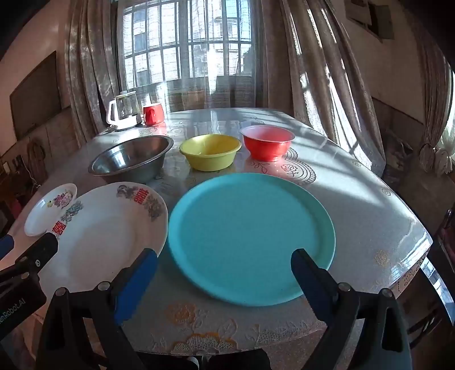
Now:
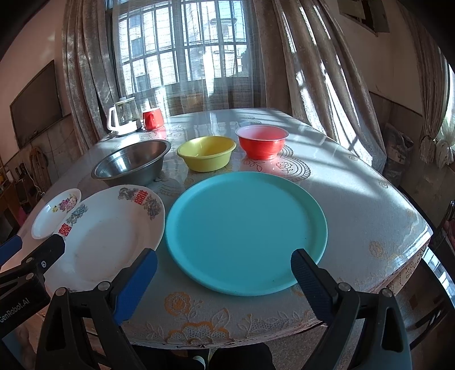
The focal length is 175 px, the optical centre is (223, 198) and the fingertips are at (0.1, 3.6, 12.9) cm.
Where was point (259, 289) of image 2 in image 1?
[267, 298]
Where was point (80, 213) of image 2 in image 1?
[75, 211]
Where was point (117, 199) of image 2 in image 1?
[115, 197]
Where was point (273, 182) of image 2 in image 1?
[279, 185]
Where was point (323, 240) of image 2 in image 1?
[331, 248]
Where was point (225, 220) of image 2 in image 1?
[231, 224]
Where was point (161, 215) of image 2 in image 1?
[164, 217]
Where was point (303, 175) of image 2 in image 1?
[309, 179]
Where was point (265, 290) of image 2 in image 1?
[273, 300]
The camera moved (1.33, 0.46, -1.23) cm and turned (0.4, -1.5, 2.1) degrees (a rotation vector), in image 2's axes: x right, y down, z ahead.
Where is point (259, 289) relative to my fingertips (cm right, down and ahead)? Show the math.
Match in image 1: (267, 298)
Lens distortion: too large to triangulate
Estimated depth ≈ 14.5 cm
Right of the camera ≈ 3.3 cm
Down from the camera ≈ 8.4 cm
Offset = (right, down, depth) - fingertips = (3.3, 8.4, 14.5) - (0.1, 3.6, 12.9) = (3.2, 4.8, 1.6) cm
Would the fingertips close on that exact spot? no
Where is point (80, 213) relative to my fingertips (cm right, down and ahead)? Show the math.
Match in image 1: (75, 211)
Lens distortion: too large to triangulate
Estimated depth ≈ 21.1 cm
Right of the camera ≈ -23.1 cm
Down from the camera ≈ 2.4 cm
Offset = (right, down, depth) - fingertips = (-23.1, 2.4, 21.1) - (0.1, 3.6, 12.9) = (-23.2, -1.2, 8.2) cm
Would the fingertips close on that exact spot? no
